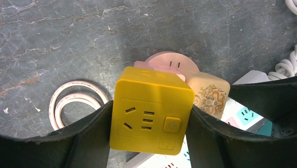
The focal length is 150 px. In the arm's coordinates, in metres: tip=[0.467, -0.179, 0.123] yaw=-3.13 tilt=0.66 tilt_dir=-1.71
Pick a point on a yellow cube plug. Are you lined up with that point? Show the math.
Yellow cube plug: at (151, 112)
Where the gripper would land, going straight down: (149, 103)
Offset right in the image ≈ -0.003 m
Offset up in the image ≈ 0.007 m (measured parallel to the ground, though from here the point appears below the landing spot)
Image right, in the arm's axes = (cos(yaw), sin(yaw)) = (cos(-3.13), sin(-3.13)) = (-1.000, -0.012)
Image up, in the arm's axes = (-sin(yaw), cos(yaw)) = (0.012, -1.000)
Move = offset right × image right + offset up × image up = -0.003 × (-1.000, -0.012) + 0.007 × (0.012, -1.000) = (0.003, -0.007) m
Goal = tip + move = (0.467, -0.179) + (0.003, -0.007) = (0.470, -0.186) m
Length of the move = √(0.003² + (-0.007)²) = 0.008 m
Lined up (within 0.02 m)? 0.008 < 0.02, so yes
